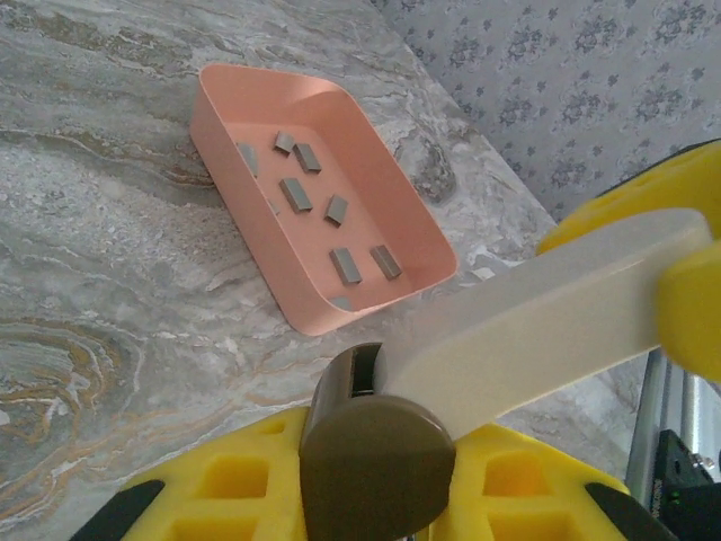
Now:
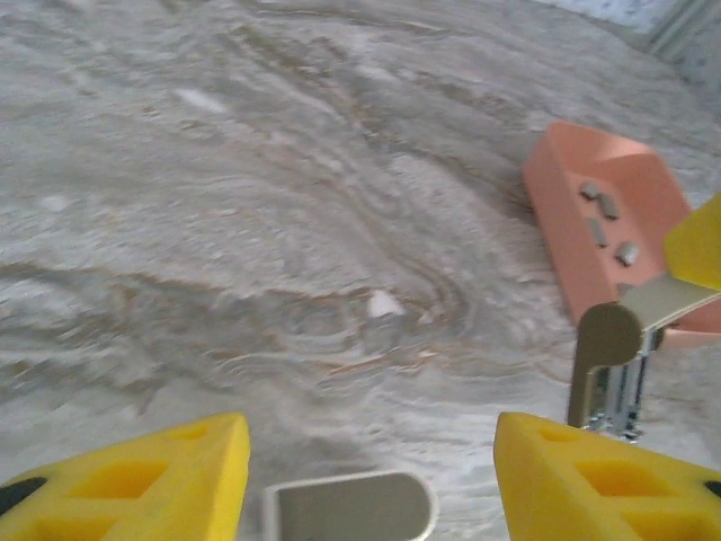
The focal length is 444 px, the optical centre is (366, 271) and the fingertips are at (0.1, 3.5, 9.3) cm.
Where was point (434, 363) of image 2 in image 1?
[82, 475]
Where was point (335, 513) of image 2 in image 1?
out of view
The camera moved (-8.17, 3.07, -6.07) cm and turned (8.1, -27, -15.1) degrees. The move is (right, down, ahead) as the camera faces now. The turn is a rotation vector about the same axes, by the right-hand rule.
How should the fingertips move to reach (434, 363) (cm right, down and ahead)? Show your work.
Same point in image 1: (82, 475)
Lens distortion: small
Corrected for the turn = (82, 475) rotated by (-8.1, 27, 15.1) degrees = (269, 463)
Parallax in x = 269 - 434 = -165 px
Pixels from centre = 269 - 366 = -97 px
Depth = (focal length * move right - pixels from centre * move ahead) / parallax = (444 * (-8.17) - (-97) * (-6.07)) / (-165) = (-3627.48 - 588.79) / (-165) = -4216.27 / (-165) = 25.6 cm
Right of the camera = (x - centre x) * depth / focal length = (434 - 366) * 25.6 / 444 = 3.9 cm
Down from the camera = (y - centre y) * depth / focal length = (363 - 271) * 25.6 / 444 = 5.3 cm
Offset = (right, down, depth) - fingertips = (3.9, 5.3, 25.6) - (0.1, 3.5, 9.3) = (3.8, 1.8, 16.3) cm
Between the fingers? no
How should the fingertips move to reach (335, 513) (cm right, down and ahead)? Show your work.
Same point in image 1: out of view, so can't triangulate
Depth ≈ 16.3 cm
Right of the camera = (x - centre x) * depth / focal length = (335 - 366) * 16.3 / 444 = -1.1 cm
Down from the camera = (y - centre y) * depth / focal length = (513 - 271) * 16.3 / 444 = 8.9 cm
Offset = (right, down, depth) - fingertips = (-1.1, 8.9, 16.3) - (0.1, 3.5, 9.3) = (-1.2, 5.4, 7.0) cm
Between the fingers? no
